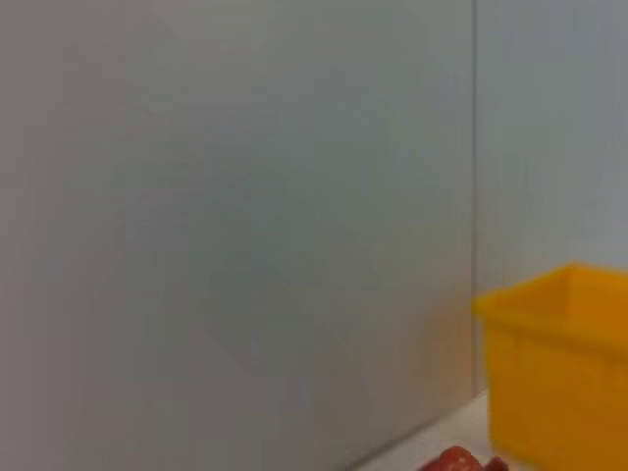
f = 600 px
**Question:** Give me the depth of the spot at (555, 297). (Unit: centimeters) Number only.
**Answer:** 49.4

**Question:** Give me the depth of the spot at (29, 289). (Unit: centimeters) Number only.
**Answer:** 28.5

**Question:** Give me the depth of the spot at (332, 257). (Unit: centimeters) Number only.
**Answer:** 39.1

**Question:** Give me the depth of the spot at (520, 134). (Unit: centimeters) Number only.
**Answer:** 52.1

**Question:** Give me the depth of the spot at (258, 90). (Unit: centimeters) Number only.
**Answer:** 33.9

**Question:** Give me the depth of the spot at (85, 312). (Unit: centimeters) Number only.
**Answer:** 30.3

